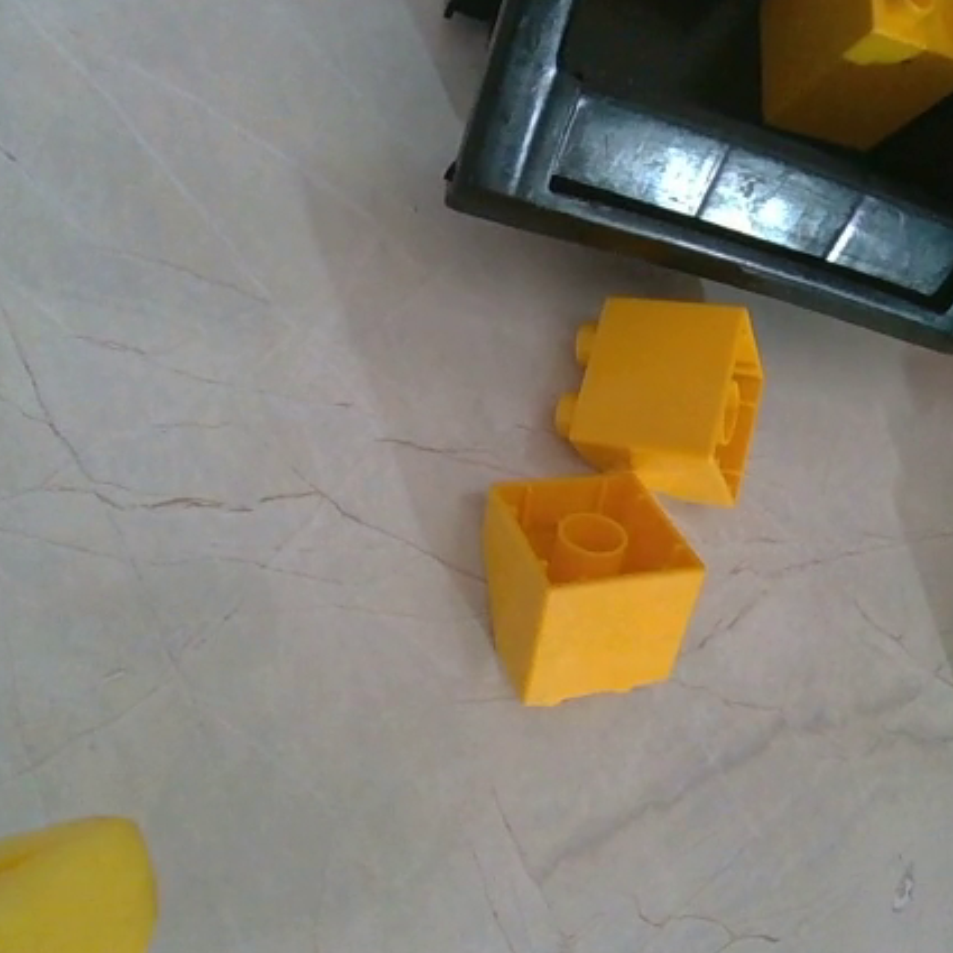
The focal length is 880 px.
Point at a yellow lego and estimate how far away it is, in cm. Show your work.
Pixel: (664, 409)
Edges: (641, 479), (683, 302)
Span in the image = sqrt((683 - 641)^2 + (479 - 302)^2) = 182 px
Real span ≈ 3.5 cm
Distance from the camera = focal length * real span / span in the image = 880 * 3.5 / 182 = 16.9 cm
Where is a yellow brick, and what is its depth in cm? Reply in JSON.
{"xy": [857, 61], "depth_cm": 18.3}
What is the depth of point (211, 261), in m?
0.158
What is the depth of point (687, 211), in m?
0.160
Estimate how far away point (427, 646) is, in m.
0.168
